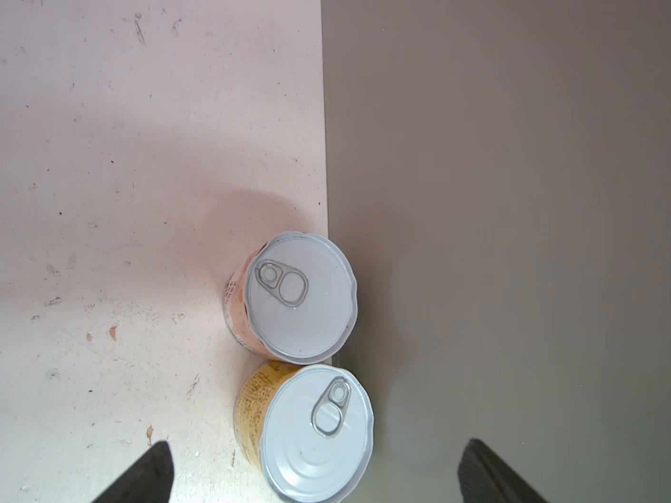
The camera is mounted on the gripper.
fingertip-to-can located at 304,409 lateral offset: left by 0.5 centimetres
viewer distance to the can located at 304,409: 18.3 centimetres
